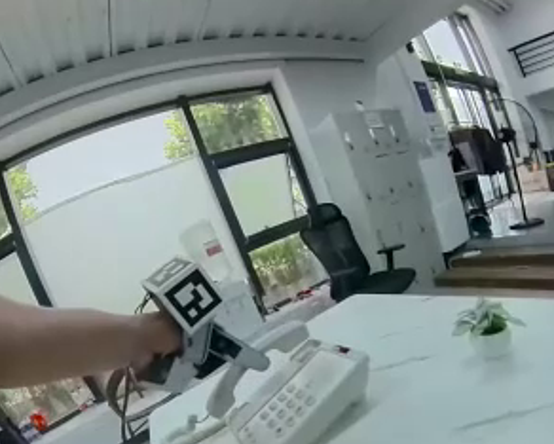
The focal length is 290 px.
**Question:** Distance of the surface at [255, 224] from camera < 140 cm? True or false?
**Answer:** False.

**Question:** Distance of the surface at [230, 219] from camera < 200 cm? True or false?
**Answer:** False.

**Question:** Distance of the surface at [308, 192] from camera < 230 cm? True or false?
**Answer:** False.

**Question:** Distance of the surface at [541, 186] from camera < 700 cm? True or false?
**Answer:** True.

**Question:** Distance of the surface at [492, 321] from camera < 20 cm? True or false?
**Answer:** False.

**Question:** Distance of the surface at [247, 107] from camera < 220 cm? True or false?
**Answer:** False.

